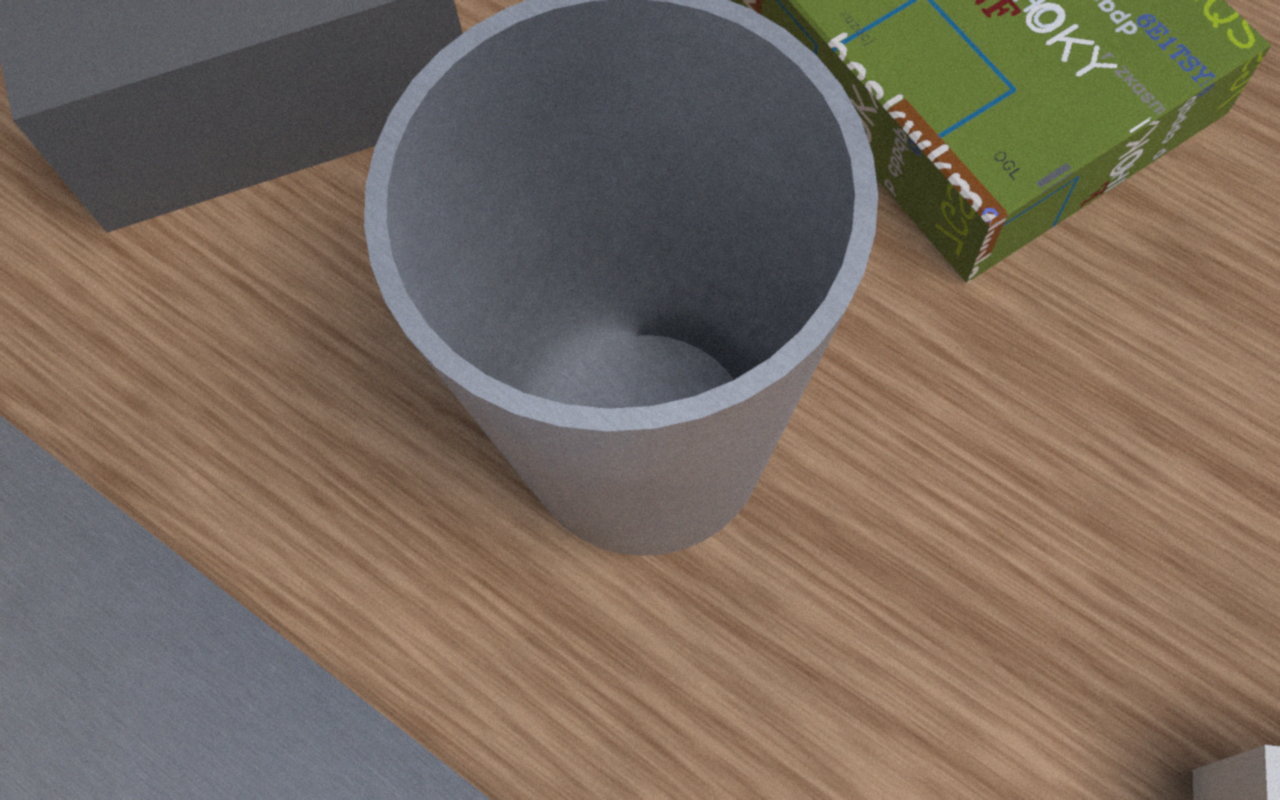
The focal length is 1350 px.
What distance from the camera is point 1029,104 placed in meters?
0.264

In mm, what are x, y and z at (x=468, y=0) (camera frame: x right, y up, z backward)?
(-39, 92, -310)

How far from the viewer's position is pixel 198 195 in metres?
0.290

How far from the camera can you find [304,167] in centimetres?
29.4

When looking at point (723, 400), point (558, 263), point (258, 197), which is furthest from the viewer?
point (258, 197)

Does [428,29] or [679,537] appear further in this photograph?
[428,29]

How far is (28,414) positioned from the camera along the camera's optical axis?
0.905 ft

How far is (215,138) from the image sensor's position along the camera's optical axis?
27.5cm

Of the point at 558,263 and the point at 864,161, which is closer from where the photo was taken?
the point at 864,161

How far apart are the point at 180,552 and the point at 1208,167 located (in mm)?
226

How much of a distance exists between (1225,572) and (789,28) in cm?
13.9

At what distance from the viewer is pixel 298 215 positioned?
0.291 metres

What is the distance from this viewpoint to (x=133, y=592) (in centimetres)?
105.9

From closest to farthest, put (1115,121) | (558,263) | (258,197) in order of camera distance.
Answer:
1. (558,263)
2. (1115,121)
3. (258,197)

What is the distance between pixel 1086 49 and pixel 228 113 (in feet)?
0.562

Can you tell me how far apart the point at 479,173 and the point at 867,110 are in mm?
99

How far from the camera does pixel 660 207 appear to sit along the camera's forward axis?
23.4 centimetres

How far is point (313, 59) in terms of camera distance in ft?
0.868

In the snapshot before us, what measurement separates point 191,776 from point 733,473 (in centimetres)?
90.8

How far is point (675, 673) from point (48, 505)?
968mm

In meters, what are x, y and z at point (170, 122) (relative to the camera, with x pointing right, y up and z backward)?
(-0.093, 0.055, -0.266)

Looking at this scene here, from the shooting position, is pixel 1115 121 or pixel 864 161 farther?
pixel 1115 121

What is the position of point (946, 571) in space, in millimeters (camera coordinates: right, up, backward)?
(58, -33, -256)
